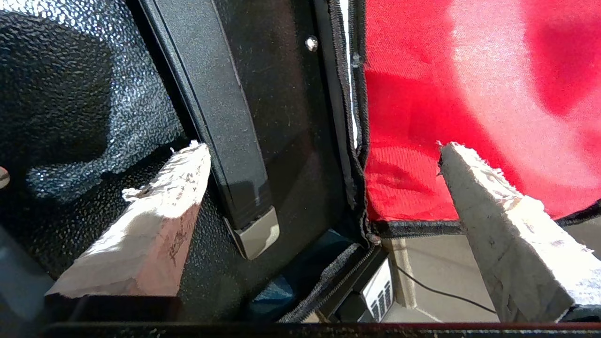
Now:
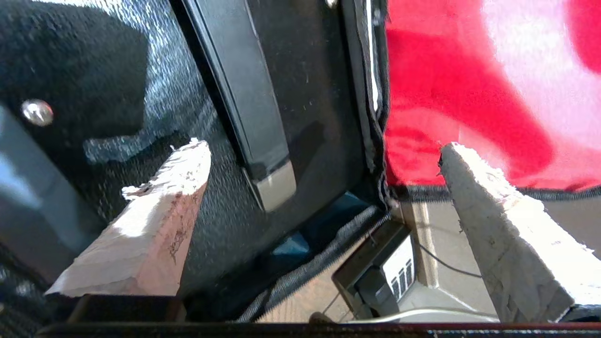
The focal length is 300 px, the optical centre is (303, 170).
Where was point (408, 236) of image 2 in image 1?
[386, 259]
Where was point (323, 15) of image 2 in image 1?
[304, 60]
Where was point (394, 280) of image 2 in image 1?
[374, 303]
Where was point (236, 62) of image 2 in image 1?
[219, 116]
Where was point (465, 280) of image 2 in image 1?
[442, 299]
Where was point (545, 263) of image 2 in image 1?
on the gripper
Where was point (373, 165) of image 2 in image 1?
[355, 203]
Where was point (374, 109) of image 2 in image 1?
[355, 147]
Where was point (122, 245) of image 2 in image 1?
on the gripper
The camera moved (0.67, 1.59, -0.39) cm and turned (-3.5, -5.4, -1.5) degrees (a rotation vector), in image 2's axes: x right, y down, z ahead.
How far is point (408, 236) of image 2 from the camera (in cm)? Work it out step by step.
Same point in image 1: (386, 259)
Lens distortion: small
Without the rotation = (386, 259) rotated by (3.5, 5.4, 1.5) degrees = (413, 244)
Disparity in y = 244 - 236 = 8 px, too small to triangulate
Depth by eye ~ 53.8 cm
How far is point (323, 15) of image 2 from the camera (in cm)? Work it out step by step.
Same point in image 1: (304, 60)
Lens distortion: small
Without the rotation = (304, 60) rotated by (3.5, 5.4, 1.5) degrees = (336, 38)
Disparity in y = 38 - 15 = 23 px
Pixels from centre = 38 - 170 = -132 px
Depth = (focal length * move down - pixels from centre * move ahead) / disparity = (300 * 1.59 - (-132) * (-0.39)) / 23 = (477 - 51.48) / 23 = 425.52 / 23 = 18.5 cm
